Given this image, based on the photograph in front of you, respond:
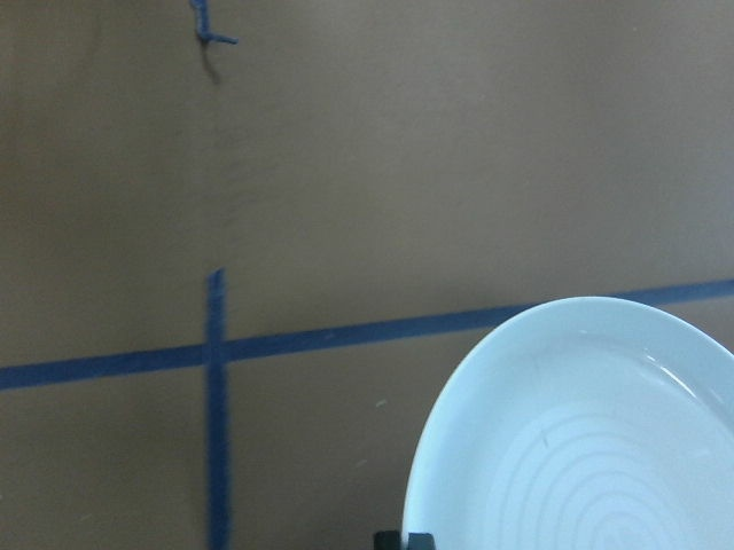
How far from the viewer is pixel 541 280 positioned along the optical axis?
284 mm

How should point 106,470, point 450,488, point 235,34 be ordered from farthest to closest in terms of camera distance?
1. point 235,34
2. point 106,470
3. point 450,488

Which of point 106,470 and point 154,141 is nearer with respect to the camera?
point 106,470

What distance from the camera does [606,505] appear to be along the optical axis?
207 millimetres

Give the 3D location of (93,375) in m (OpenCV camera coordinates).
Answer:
(-0.119, 0.042, 0.231)

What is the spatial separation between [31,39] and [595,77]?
32.5cm

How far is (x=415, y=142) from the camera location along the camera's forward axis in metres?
0.297

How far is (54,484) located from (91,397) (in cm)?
3.6

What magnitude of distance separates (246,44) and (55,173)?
0.401ft

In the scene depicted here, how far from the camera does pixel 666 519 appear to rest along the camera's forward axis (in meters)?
0.211

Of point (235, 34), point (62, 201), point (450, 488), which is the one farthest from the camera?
point (235, 34)

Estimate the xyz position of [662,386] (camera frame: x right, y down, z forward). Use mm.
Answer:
(124, 46, 225)

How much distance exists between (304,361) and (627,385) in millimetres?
140

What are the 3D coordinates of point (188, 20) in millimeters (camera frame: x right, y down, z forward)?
(-99, -143, 296)

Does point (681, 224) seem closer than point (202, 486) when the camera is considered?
No

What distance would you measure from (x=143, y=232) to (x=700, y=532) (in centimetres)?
27.3

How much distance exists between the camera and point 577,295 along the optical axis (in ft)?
0.940

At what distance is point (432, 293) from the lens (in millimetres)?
271

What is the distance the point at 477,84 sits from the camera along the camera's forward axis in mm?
317

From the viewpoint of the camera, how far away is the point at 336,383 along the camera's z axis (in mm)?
249

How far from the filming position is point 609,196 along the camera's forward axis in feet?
1.016

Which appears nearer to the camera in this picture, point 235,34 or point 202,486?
point 202,486

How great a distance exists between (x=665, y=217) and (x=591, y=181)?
4.9 centimetres
